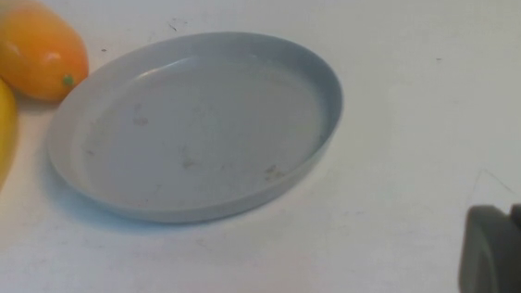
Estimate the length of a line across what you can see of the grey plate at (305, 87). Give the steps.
Physical size: about 19.3 cm
Edges: (48, 158), (343, 99)
Size in pixels = sqrt((343 - 48)^2 + (158 - 99)^2) = 301 px
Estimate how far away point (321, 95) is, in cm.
39.9
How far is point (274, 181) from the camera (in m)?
0.344
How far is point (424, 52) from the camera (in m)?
0.440
